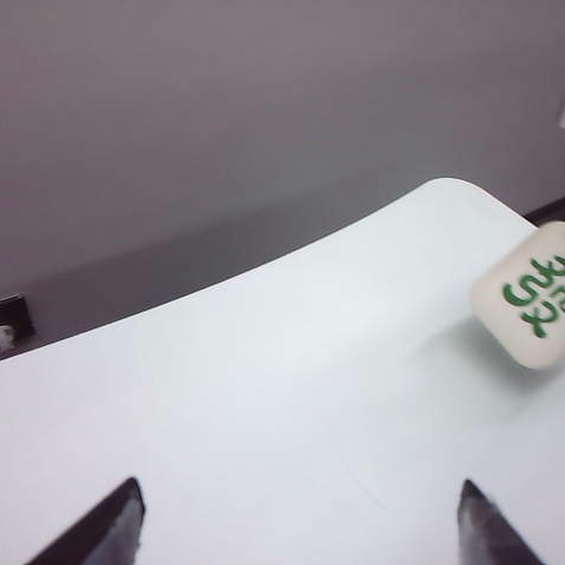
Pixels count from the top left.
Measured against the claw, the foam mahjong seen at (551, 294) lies right.
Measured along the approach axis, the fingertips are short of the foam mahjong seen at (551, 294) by 27.6cm.
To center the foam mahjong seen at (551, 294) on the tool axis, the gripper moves 15.4cm to the right and 11.8cm down.
